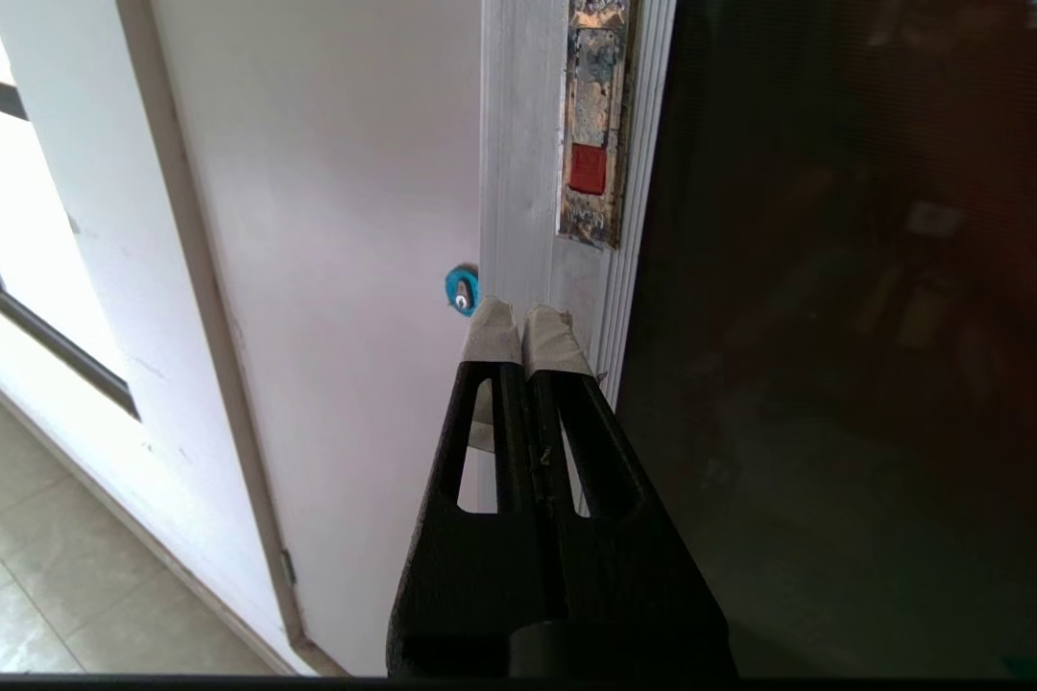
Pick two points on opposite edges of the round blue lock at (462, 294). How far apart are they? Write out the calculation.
True size ~ 4.5 cm
Opposite edges: (459, 265), (465, 315)
Size in pixels = sqrt((465 - 459)**2 + (315 - 265)**2) = 50 px
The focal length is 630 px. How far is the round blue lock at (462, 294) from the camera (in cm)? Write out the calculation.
Distance = focal length * true size / size in pixels = 630 * 4.5 / 50 = 56.7 cm
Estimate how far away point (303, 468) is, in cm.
100.3
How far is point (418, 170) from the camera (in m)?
0.562
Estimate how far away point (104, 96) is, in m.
0.814
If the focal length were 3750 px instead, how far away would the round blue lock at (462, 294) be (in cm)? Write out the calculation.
Distance = focal length * true size / size in pixels = 3750 * 4.5 / 50 = 337.5 cm
